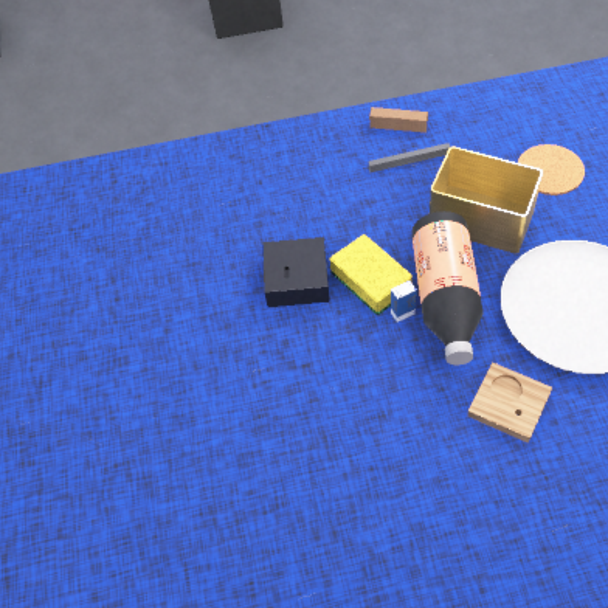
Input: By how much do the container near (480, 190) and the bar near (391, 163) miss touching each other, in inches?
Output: 2.1
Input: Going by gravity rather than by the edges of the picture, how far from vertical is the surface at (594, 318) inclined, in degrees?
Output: 90
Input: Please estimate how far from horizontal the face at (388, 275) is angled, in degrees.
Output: 0
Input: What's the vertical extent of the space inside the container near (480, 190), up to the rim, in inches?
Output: 2.7
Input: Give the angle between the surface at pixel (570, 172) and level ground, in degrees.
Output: 0
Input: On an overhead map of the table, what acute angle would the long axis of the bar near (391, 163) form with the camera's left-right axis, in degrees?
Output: 14
